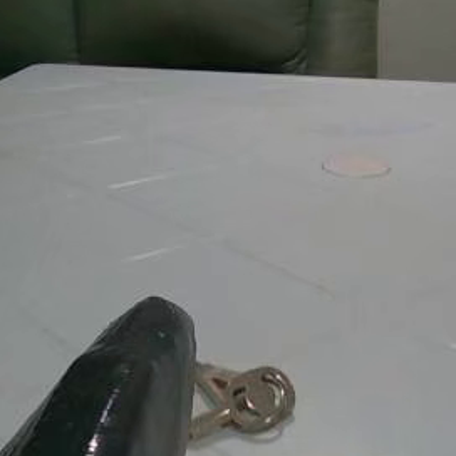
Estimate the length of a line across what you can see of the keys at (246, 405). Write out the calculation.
Actual size: about 3.2 cm
Opposite edges: (206, 404), (291, 408)
Size in pixels = sqrt((291 - 206)^2 + (408 - 404)^2) = 85 px
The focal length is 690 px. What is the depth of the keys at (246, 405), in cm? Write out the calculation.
Distance from the camera = focal length * actual size / size in pixels = 690 * 3.2 / 85 = 26.0 cm
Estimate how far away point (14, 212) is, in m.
0.419
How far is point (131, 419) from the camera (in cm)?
6.9
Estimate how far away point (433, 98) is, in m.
0.765
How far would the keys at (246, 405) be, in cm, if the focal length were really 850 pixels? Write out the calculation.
Distance from the camera = focal length * actual size / size in pixels = 850 * 3.2 / 85 = 32.0 cm
